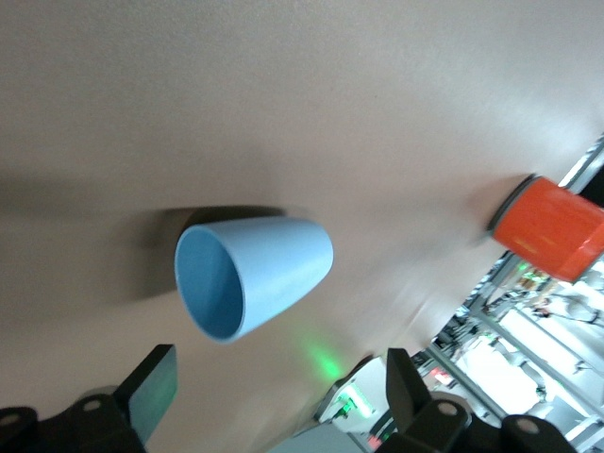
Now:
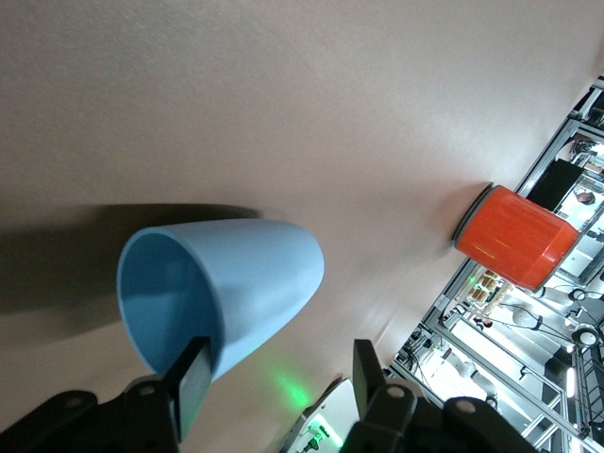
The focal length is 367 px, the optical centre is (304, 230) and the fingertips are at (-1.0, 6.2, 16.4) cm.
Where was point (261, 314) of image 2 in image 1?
[274, 296]
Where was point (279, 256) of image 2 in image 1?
[294, 248]
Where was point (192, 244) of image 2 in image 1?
[225, 243]
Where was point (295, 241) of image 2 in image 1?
[308, 235]
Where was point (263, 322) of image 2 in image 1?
[273, 303]
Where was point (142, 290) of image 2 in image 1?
[191, 273]
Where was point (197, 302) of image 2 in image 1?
[231, 284]
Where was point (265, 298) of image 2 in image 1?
[278, 283]
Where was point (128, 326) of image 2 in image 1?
[180, 300]
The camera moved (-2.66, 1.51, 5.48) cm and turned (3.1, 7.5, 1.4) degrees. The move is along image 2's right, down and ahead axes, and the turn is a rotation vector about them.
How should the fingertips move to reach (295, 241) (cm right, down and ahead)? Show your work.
Same point in image 1: (308, 235)
Lens distortion: small
Without the rotation = (308, 235) rotated by (-3.1, -7.5, -1.4) degrees = (260, 256)
Parallax in x = 260 − 295 = -35 px
Pixels from centre = 260 − 304 = -44 px
Depth = (focal length × move right − pixels from centre × move ahead) ÷ parallax = (367 × (-2.66) − (-44) × 5.48) ÷ (-35) = (-976.22 − (-241.12)) ÷ (-35) = -735.1 ÷ (-35) = 21.0 cm
Right of the camera = (x − centre x) × depth ÷ focal length = (295 − 304) × 21.0 ÷ 367 = -0.5 cm
Down from the camera = (y − centre y) × depth ÷ focal length = (241 − 230) × 21.0 ÷ 367 = 0.6 cm
From the fingertips = (right, down, depth) − fingertips = (-0.5, 0.6, 21.0) − (-1.0, 6.2, 16.4) = (0.5, -5.6, 4.6) cm
Between the fingers? no
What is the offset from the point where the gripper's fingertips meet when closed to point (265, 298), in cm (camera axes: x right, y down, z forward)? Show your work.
Same point in image 1: (278, 283)
Lens distortion: small
Without the rotation = (278, 283) rotated by (-3.1, -7.5, -1.4) degrees = (230, 306)
Parallax in x = 230 − 265 = -35 px
Pixels from centre = 230 − 304 = -74 px
Depth = (focal length × move right − pixels from centre × move ahead) ÷ parallax = (367 × (-2.66) − (-74) × 5.48) ÷ (-35) = (-976.22 − (-405.52)) ÷ (-35) = -570.7 ÷ (-35) = 16.3 cm
Right of the camera = (x − centre x) × depth ÷ focal length = (265 − 304) × 16.3 ÷ 367 = -1.7 cm
Down from the camera = (y − centre y) × depth ÷ focal length = (298 − 230) × 16.3 ÷ 367 = 3.0 cm
From the fingertips = (right, down, depth) − fingertips = (-1.7, 3.0, 16.3) − (-1.0, 6.2, 16.4) = (-0.7, -3.2, -0.1) cm
Between the fingers? no
